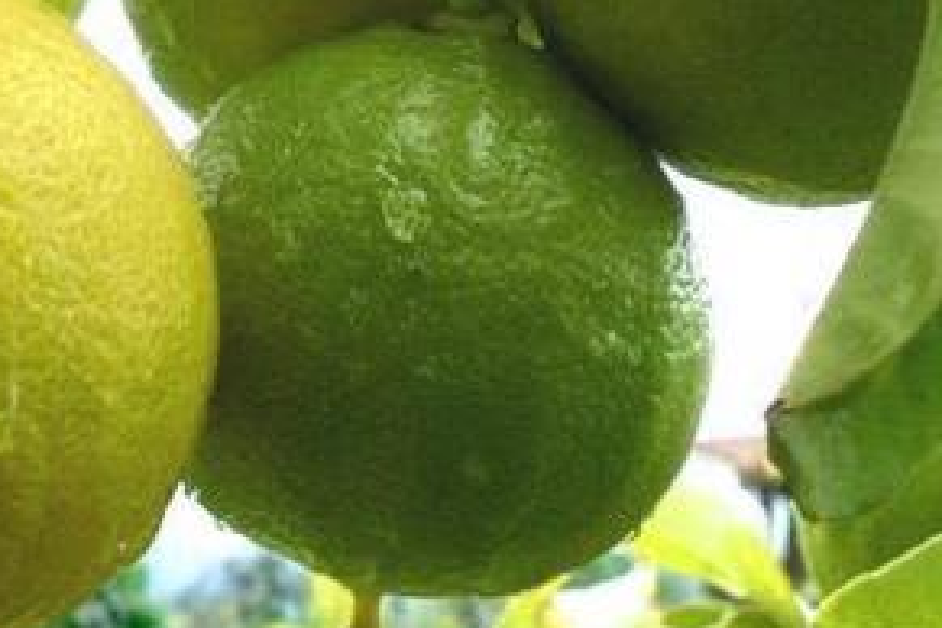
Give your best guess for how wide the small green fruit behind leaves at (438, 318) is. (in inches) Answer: Somewhere near 2 inches.
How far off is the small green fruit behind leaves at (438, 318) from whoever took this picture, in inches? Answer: Maybe 14 inches.
